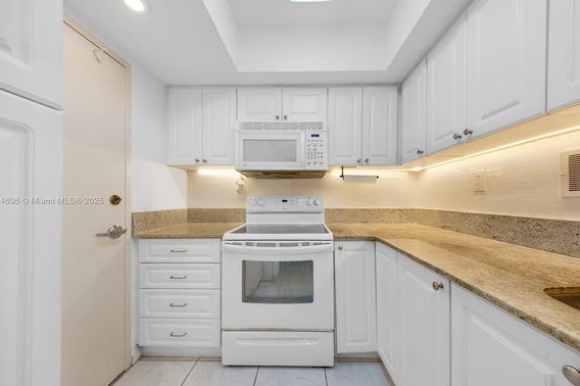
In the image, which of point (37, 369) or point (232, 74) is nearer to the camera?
point (37, 369)

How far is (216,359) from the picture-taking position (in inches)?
66.2

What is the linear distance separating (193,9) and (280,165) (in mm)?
1038

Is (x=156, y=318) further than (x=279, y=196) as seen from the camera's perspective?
No

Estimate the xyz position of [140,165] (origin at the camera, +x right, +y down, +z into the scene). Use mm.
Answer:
(-1068, -189, 1777)

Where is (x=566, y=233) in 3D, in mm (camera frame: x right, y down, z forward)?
(1177, 173, 965)

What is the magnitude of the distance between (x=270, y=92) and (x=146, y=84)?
92cm

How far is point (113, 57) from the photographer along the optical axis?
1555 mm

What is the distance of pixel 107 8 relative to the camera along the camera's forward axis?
1.31m

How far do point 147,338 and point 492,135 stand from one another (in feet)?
7.75

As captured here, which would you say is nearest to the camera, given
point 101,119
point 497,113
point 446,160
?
point 497,113

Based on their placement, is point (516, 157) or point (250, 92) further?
point (250, 92)

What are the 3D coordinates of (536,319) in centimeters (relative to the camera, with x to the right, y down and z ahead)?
(52, 26, 47)

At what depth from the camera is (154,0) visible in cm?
125

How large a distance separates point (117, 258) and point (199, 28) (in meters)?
1.49

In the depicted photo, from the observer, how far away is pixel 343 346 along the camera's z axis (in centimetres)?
157

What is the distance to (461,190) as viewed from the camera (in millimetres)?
1642

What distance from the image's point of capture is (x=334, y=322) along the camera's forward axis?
1.58m

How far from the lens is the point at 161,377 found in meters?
1.54

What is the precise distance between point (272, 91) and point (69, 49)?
1226 mm

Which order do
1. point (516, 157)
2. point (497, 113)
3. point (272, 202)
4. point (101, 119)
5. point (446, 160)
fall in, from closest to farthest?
point (497, 113) < point (516, 157) < point (101, 119) < point (446, 160) < point (272, 202)

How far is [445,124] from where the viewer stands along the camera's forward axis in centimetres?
131

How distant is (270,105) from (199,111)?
60 centimetres
